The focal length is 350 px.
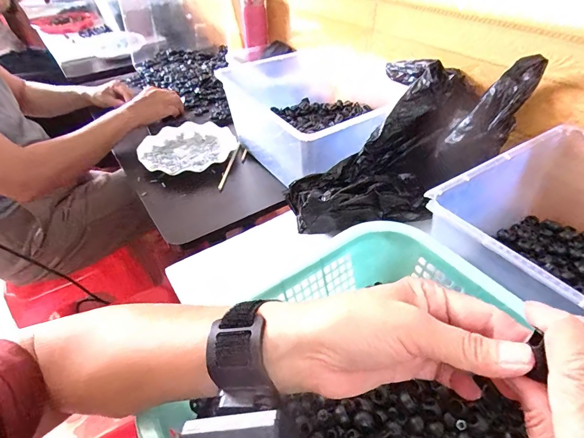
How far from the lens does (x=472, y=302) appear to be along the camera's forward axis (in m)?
0.206

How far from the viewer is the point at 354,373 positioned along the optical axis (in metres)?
0.200

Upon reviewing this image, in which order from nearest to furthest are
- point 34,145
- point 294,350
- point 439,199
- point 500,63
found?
point 294,350
point 439,199
point 500,63
point 34,145

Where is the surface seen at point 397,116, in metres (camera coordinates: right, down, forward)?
(0.155, -0.151, 0.520)

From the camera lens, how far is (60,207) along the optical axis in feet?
2.314

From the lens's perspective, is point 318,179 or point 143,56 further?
point 143,56

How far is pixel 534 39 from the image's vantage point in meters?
0.466

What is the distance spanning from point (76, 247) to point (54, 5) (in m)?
1.180

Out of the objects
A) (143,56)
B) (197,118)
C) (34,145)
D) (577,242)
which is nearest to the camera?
(577,242)

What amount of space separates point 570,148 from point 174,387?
53.8 centimetres

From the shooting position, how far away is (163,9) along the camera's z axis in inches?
46.74

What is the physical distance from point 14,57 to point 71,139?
1.085 m

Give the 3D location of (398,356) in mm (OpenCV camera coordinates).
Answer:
(57, 74, 189)

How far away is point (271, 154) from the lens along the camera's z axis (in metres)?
0.627

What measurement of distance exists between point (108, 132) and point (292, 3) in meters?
0.604

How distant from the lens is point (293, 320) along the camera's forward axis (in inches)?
8.36

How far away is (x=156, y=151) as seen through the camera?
68.3 cm

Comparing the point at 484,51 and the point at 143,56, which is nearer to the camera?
the point at 484,51

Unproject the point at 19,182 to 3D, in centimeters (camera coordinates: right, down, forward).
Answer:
(-48.6, -6.4, 62.9)

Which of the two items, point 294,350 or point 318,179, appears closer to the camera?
point 294,350

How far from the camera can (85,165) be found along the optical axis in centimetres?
66.9

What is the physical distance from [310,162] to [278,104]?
29.5cm

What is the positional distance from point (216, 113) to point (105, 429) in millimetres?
651
